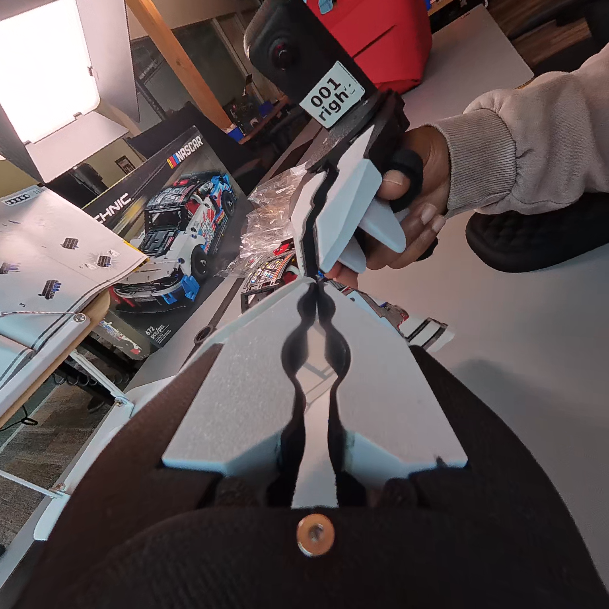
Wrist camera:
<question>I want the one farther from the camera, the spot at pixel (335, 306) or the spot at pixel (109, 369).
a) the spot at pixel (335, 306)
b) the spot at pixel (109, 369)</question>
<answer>b</answer>
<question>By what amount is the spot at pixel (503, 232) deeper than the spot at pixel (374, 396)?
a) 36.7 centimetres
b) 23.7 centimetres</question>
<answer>b</answer>
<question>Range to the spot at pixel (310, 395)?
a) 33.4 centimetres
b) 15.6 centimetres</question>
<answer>a</answer>
